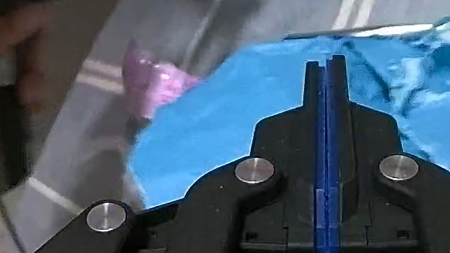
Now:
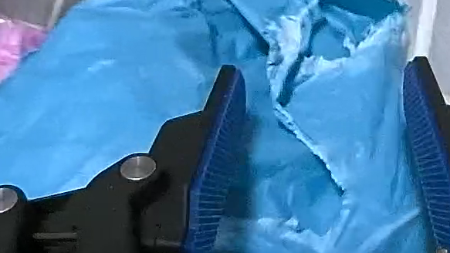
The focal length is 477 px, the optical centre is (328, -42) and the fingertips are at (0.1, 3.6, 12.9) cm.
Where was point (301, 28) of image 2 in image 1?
[416, 67]
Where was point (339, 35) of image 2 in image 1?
[445, 81]
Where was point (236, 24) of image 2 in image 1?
[368, 75]
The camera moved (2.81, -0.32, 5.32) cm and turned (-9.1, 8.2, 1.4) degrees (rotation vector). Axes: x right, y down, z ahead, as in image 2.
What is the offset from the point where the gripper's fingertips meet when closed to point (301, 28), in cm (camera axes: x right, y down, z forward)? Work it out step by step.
In image 1: (416, 67)
Lens distortion: too large to triangulate
Estimated depth ≈ 13.5 cm
Right of the camera = (x - centre x) * depth / focal length = (301 - 328) * 13.5 / 477 = -0.8 cm
Down from the camera = (y - centre y) * depth / focal length = (28 - (-42)) * 13.5 / 477 = 2.0 cm
From the fingertips = (right, down, depth) - fingertips = (-0.8, 2.0, 13.5) - (0.1, 3.6, 12.9) = (-0.9, -1.6, 0.6) cm
Between the fingers? maybe
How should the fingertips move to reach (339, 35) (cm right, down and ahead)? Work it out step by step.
In image 1: (445, 81)
Lens distortion: too large to triangulate
Estimated depth ≈ 13.9 cm
Right of the camera = (x - centre x) * depth / focal length = (339 - 328) * 13.9 / 477 = 0.3 cm
Down from the camera = (y - centre y) * depth / focal length = (35 - (-42)) * 13.9 / 477 = 2.2 cm
From the fingertips = (right, down, depth) - fingertips = (0.3, 2.2, 13.9) - (0.1, 3.6, 12.9) = (0.2, -1.4, 1.0) cm
Between the fingers? maybe
